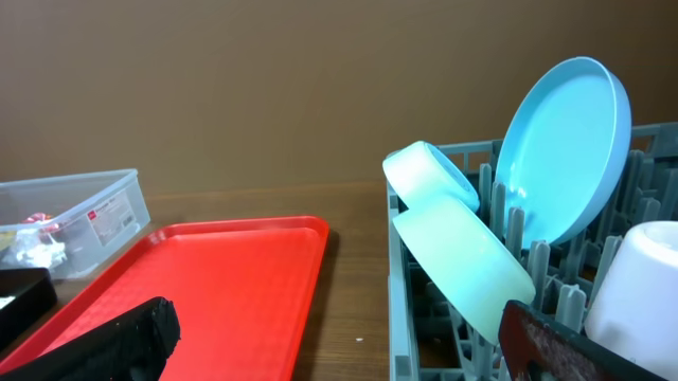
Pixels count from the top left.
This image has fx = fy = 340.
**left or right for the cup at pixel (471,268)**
right

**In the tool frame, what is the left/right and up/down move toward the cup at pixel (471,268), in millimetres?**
right by 84 millimetres and down by 61 millimetres

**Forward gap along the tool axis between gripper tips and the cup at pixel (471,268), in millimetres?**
101 millimetres

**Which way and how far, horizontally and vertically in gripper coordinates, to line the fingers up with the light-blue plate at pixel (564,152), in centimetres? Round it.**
right by 22 centimetres and down by 4 centimetres

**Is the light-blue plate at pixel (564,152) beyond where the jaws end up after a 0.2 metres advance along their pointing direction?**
yep

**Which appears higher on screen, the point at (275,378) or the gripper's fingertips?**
the gripper's fingertips

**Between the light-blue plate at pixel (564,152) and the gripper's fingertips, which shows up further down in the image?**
the gripper's fingertips

